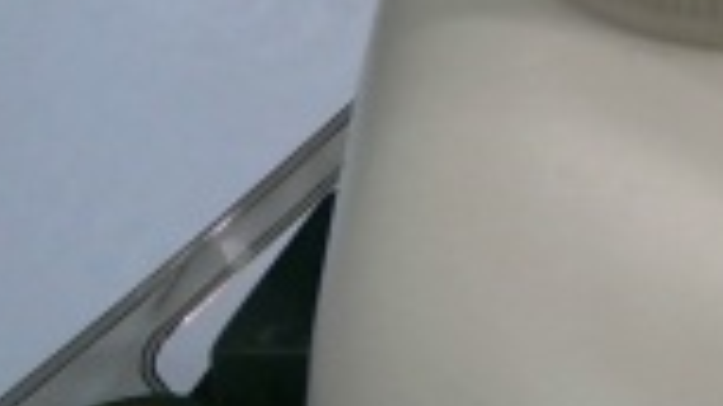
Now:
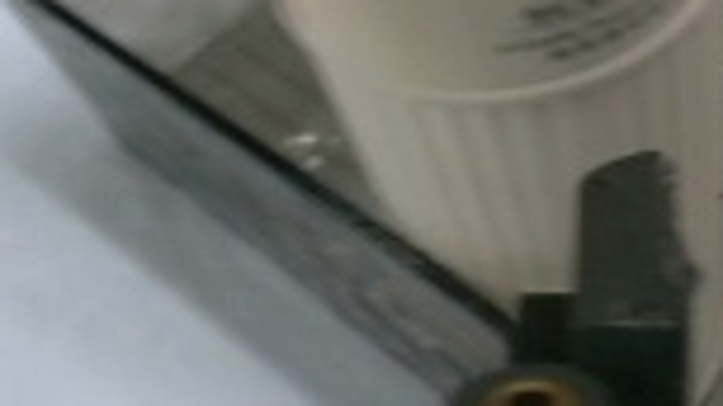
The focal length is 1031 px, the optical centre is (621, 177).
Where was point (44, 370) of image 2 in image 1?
out of view
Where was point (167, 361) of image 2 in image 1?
out of view
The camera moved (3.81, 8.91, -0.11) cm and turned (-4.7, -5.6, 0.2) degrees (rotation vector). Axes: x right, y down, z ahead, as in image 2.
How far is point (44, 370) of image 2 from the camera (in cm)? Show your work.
Match in image 1: out of view, so can't triangulate
Depth ≈ 22.9 cm
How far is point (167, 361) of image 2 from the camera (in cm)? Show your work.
Match in image 1: out of view, so can't triangulate
Depth ≈ 22.8 cm
